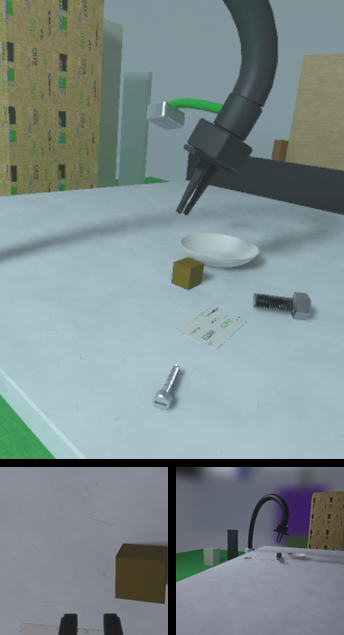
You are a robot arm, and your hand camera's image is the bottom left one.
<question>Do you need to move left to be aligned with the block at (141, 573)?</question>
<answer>nope</answer>
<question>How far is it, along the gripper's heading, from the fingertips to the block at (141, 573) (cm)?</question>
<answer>6.3 cm</answer>
